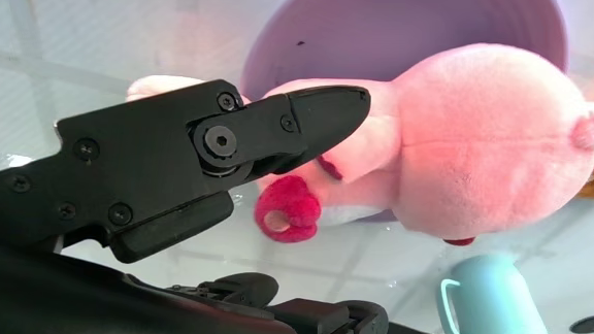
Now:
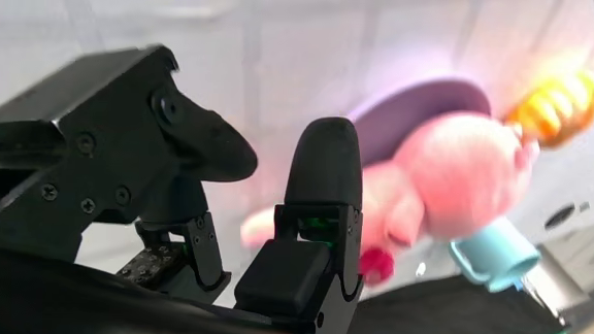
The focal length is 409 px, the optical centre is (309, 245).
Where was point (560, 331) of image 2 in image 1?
out of view
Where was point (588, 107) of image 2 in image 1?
out of view
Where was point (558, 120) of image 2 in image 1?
out of view
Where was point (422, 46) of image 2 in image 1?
out of view
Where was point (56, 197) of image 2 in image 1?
on the gripper
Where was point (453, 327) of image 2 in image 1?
out of view
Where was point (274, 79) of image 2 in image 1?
out of view
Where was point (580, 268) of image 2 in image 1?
out of view
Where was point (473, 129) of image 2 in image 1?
[524, 59]
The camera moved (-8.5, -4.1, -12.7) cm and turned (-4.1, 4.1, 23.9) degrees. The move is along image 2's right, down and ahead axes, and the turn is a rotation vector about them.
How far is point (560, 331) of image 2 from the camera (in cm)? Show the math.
In image 1: out of view, so can't triangulate
Depth ≈ 112.1 cm
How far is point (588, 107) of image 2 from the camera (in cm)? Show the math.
In image 1: out of view, so can't triangulate
Depth ≈ 38.4 cm
